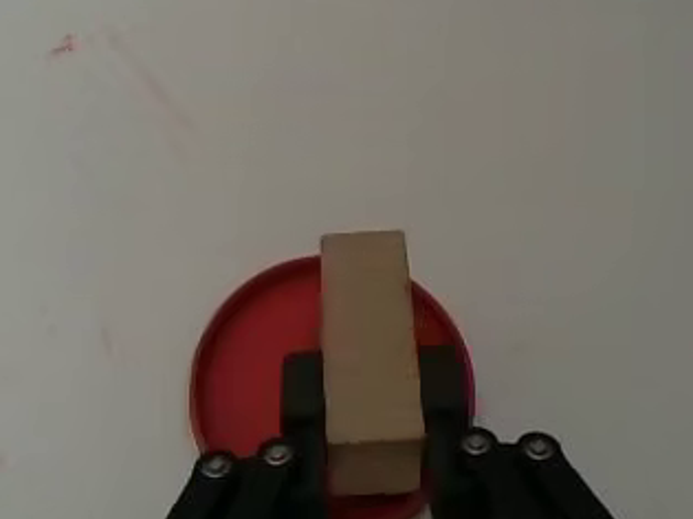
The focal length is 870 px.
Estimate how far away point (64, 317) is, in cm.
21.9
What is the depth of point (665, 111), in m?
0.27
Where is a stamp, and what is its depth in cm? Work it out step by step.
Position in the image: (368, 324)
Edges: (364, 231), (378, 493)
Span in pixels = √((378 - 364)² + (493 - 231)²) = 262 px
Actual span ≈ 5.0 cm
Depth = focal length · actual span / span in pixels = 870 · 5.0 / 262 = 16.6 cm
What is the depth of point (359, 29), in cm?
28.0
